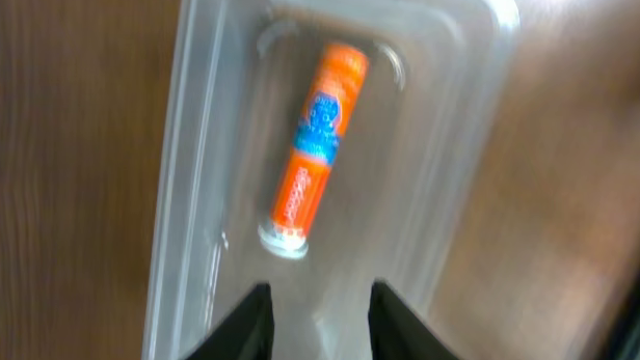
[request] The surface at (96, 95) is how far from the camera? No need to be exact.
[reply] 24 cm
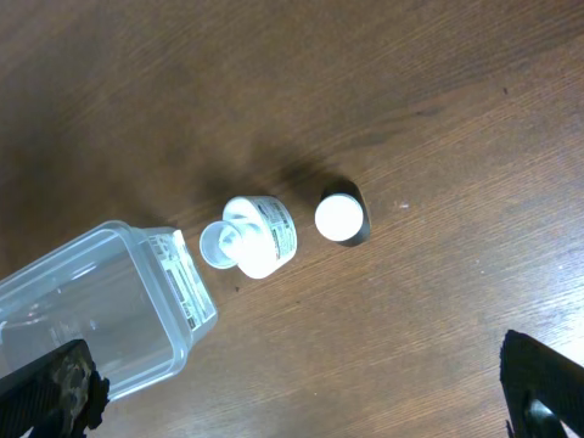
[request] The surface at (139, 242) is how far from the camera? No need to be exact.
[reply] 31 cm
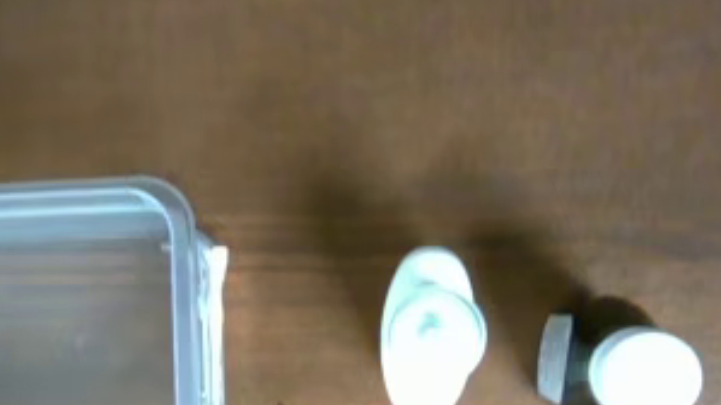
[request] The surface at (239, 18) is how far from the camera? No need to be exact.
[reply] 40 cm
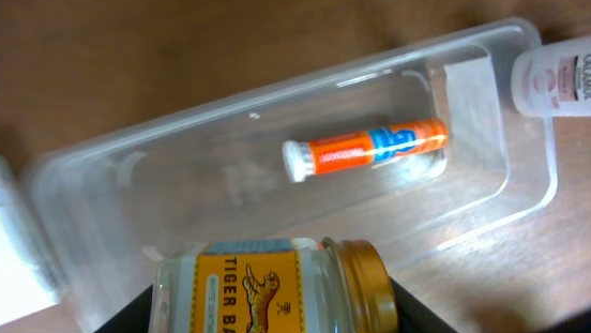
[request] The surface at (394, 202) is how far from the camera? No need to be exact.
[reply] 34 cm
